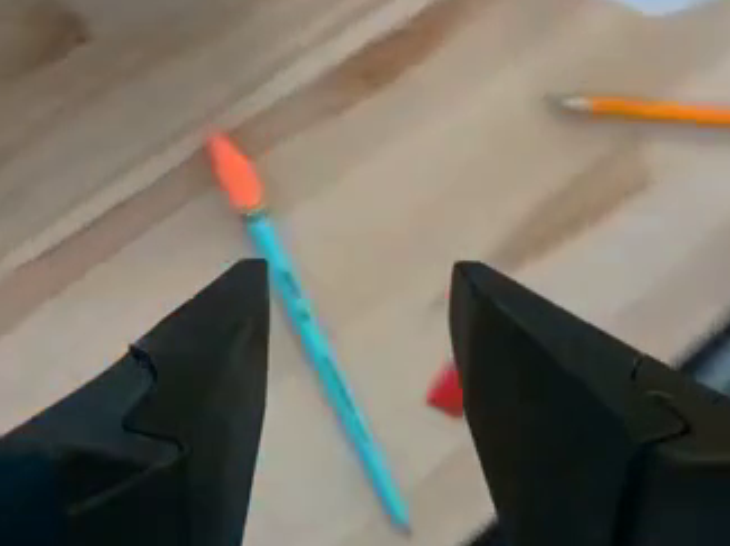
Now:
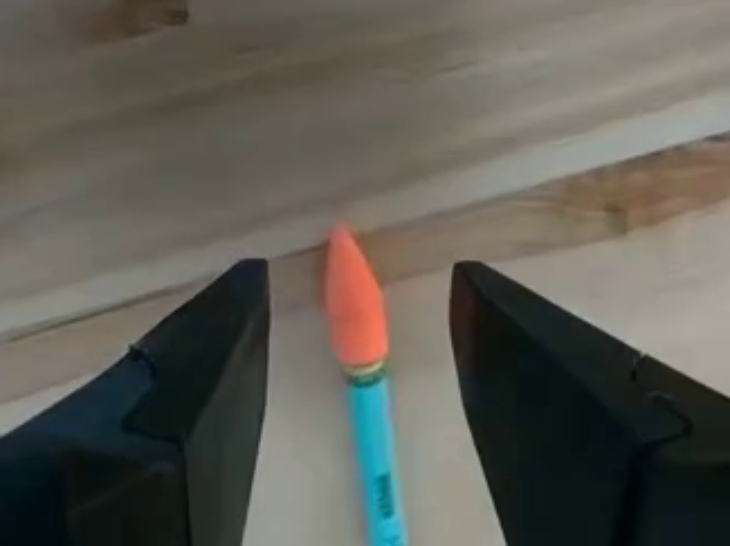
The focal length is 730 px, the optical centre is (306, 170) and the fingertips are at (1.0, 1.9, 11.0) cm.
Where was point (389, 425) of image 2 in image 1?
[280, 243]
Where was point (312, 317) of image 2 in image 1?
[213, 192]
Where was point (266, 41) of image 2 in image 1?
[142, 34]
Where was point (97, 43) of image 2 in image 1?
[42, 67]
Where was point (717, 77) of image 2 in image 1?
out of view
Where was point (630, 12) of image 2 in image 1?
out of view
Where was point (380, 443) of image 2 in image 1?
[278, 254]
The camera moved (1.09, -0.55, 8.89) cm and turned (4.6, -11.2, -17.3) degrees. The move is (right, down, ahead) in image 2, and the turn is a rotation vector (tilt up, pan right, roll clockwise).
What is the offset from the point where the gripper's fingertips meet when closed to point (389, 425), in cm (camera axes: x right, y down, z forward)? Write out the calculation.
Match in image 1: (280, 243)
Lens distortion: small
Corrected for the turn = (280, 243) rotated by (-4.6, 11.2, 17.3) degrees = (392, 313)
Parallax in y = 313 - 425 = -112 px
Pixels from centre = 313 - 170 = 143 px
Depth = (focal length · move down - pixels from centre · move ahead) / parallax = (730 · (-0.55) - 143 · 8.89) / (-112) = (-401.5 - 1271.27) / (-112) = -1672.77 / (-112) = 14.9 cm
Right of the camera = (x - centre x) · depth / focal length = (389 - 306) · 14.9 / 730 = 1.7 cm
Down from the camera = (y - centre y) · depth / focal length = (425 - 170) · 14.9 / 730 = 5.2 cm
From the fingertips = (right, down, depth) - fingertips = (1.7, 5.2, 14.9) - (1.0, 1.9, 11.0) = (0.7, 3.3, 3.9) cm
Would the fingertips close on that exact spot? no
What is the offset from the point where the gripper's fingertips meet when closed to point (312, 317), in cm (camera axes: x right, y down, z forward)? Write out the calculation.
Match in image 1: (213, 192)
Lens distortion: small
Corrected for the turn = (213, 192) rotated by (-4.6, 11.2, 17.3) degrees = (343, 243)
Parallax in y = 243 - 317 = -74 px
Pixels from centre = 243 - 170 = 73 px
Depth = (focal length · move down - pixels from centre · move ahead) / parallax = (730 · (-0.55) - 73 · 8.89) / (-74) = (-401.5 - 648.97) / (-74) = -1050.47 / (-74) = 14.2 cm
Right of the camera = (x - centre x) · depth / focal length = (312 - 306) · 14.2 / 730 = 0.1 cm
Down from the camera = (y - centre y) · depth / focal length = (317 - 170) · 14.2 / 730 = 2.9 cm
From the fingertips = (right, down, depth) - fingertips = (0.1, 2.9, 14.2) - (1.0, 1.9, 11.0) = (-0.9, 1.0, 3.2) cm
Would the fingertips close on that exact spot? no
